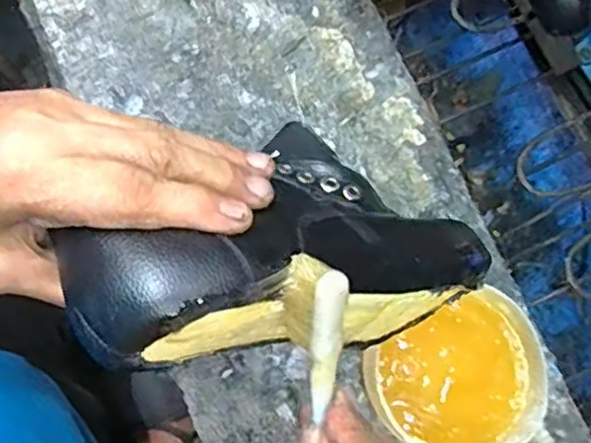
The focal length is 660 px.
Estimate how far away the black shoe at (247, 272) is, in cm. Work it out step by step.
Edge pixels: (108, 367), (435, 219)
Actual size across the view ≈ 18.2 cm
Size in the image = √((435 - 108)² + (367 - 219)²) = 359 px
Depth = focal length · actual size / size in the image = 660 · 18.2 / 359 = 33.5 cm
